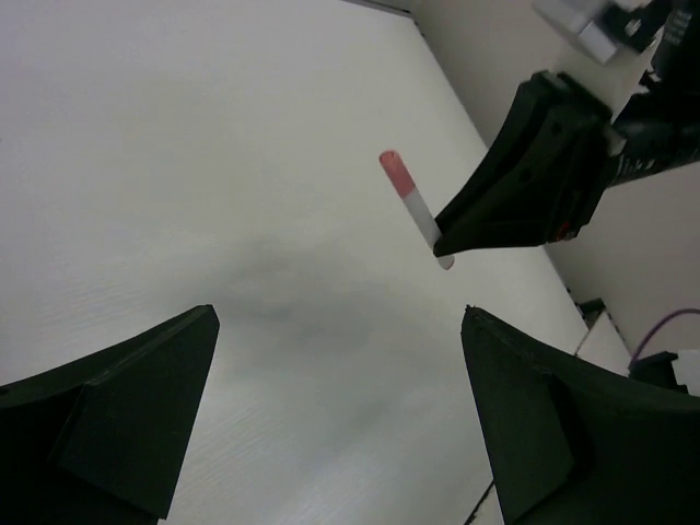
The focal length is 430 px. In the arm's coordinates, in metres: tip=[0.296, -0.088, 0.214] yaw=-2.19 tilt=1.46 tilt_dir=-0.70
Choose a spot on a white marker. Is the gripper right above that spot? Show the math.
White marker: pixel (389, 159)
Where the gripper would land: (170, 424)
Offset right in the picture ≈ 0.048 m
Offset up in the picture ≈ 0.120 m
Picture right, in the arm's axes = (cos(yaw), sin(yaw)) = (cos(-2.19), sin(-2.19)) = (-0.580, -0.814)
Picture up, in the arm's axes = (-sin(yaw), cos(yaw)) = (0.814, -0.580)
Move = offset right × picture right + offset up × picture up = 0.048 × (-0.580, -0.814) + 0.120 × (0.814, -0.580) = (0.070, -0.109) m
Goal = tip + move = (0.296, -0.088) + (0.070, -0.109) = (0.366, -0.197) m
Distance to move = √(0.070² + (-0.109)²) = 0.130 m
Lined up (within 0.02 m)? 0.130 ≥ 0.02, so no
